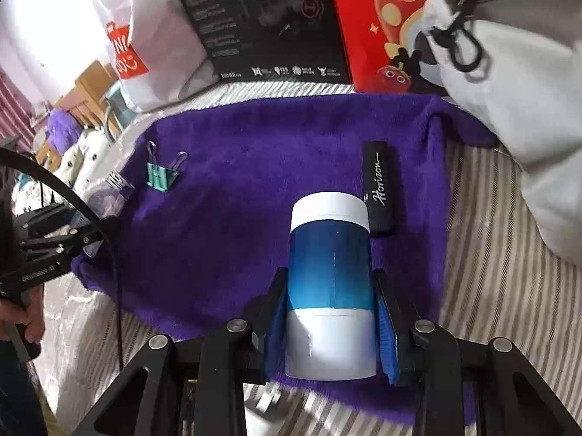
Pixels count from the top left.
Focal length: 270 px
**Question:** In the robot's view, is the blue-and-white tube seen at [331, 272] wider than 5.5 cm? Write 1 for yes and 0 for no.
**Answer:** 0

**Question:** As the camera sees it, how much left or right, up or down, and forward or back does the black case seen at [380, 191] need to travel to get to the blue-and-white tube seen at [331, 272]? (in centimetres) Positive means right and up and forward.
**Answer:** (-3.4, -3.4, -8.7)

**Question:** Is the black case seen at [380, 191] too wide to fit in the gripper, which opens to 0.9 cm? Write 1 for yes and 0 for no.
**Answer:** 1

